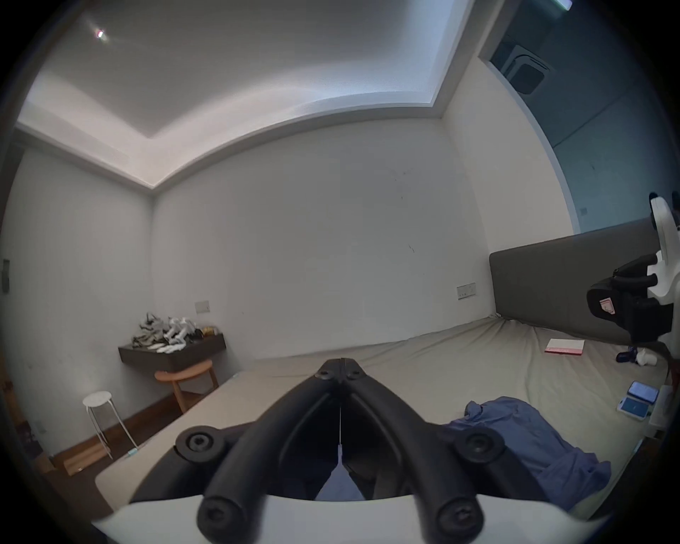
The spot at pixel 297,165 sits 149 centimeters from the camera.
Of the spot at pixel 471,182 and the spot at pixel 214,383, the camera is farther from the spot at pixel 471,182.
In this photo, of the spot at pixel 211,142 and the spot at pixel 434,398, the more distant one is the spot at pixel 211,142.
The segment joining the spot at pixel 434,398 and the spot at pixel 211,142 has a length of 252 centimeters.
The spot at pixel 233,191 lies at a distance from the spot at pixel 297,165 of about 62 centimeters.
The distance from the camera to the spot at pixel 233,191 is 153 centimeters.
